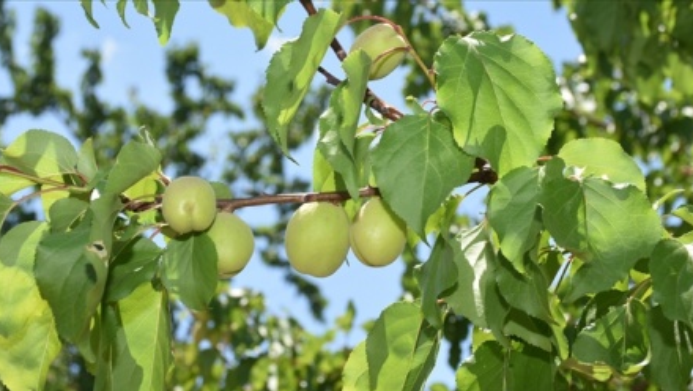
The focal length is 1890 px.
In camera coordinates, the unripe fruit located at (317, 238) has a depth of 33.4 inches.
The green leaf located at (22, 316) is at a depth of 32.8 inches.
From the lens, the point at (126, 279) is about 32.6 inches away.
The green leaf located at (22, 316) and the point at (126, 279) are 1.9 inches apart.
